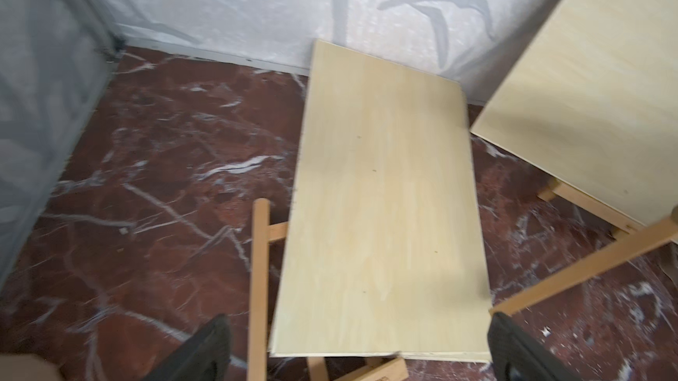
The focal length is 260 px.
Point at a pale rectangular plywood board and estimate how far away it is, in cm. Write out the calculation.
Location: (384, 208)
Opposite edges: (380, 355), (387, 61)
Apparent span = √((387 − 380)² + (355 − 61)²) = 294 px
Physical span ≈ 44.7 cm
Distance = focal length × physical span ÷ apparent span = 260 × 44.7 ÷ 294 = 39.5 cm
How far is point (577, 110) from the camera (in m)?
0.394
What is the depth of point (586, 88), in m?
0.376
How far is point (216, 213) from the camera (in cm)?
36.7
